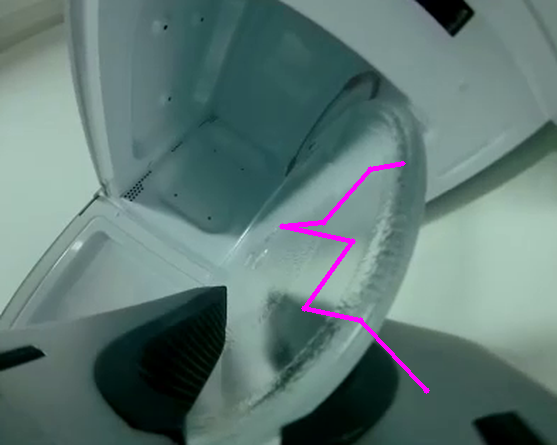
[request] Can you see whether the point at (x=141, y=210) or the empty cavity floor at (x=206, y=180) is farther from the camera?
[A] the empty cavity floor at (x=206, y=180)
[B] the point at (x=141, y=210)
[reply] A
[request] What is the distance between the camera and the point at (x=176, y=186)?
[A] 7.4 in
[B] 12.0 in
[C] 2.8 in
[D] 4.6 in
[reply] B
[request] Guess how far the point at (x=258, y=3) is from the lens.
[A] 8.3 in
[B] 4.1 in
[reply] A
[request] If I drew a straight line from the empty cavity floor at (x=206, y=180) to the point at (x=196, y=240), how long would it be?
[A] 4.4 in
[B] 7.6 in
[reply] A
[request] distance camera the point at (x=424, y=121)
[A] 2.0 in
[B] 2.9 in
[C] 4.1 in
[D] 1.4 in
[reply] B
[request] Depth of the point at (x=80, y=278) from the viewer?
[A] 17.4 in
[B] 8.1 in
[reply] B
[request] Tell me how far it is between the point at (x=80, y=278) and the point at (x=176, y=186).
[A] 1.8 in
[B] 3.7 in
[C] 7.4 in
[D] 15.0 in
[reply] C
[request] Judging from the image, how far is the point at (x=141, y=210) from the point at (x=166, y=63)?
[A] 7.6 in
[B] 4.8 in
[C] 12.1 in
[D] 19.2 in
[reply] A
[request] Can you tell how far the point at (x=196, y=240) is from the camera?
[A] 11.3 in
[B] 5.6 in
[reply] A
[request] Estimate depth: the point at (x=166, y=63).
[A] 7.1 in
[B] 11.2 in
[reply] A
